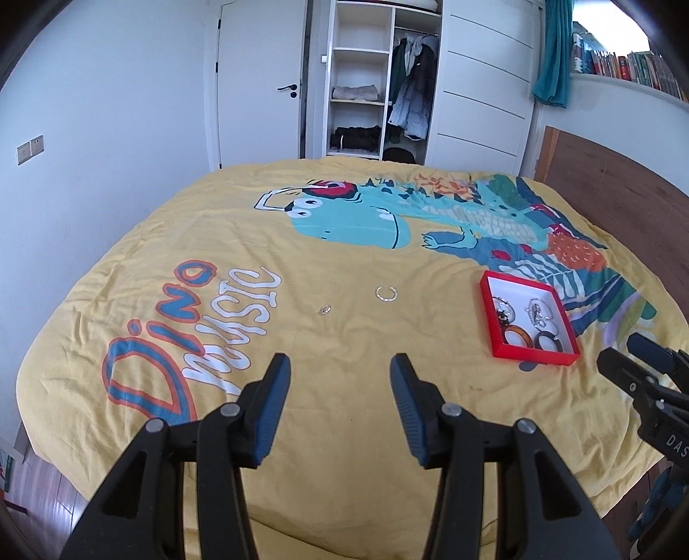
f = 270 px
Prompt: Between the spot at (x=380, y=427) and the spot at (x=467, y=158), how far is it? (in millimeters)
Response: 1748 millimetres

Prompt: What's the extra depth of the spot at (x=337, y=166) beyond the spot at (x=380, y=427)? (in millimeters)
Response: 821 millimetres

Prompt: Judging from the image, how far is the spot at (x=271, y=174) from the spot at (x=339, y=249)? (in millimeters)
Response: 689 millimetres

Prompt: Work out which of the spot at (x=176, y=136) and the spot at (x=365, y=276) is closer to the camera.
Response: The spot at (x=365, y=276)

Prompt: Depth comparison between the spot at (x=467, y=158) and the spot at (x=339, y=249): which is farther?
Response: The spot at (x=467, y=158)

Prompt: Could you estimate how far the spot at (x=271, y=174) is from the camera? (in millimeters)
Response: 1055 millimetres

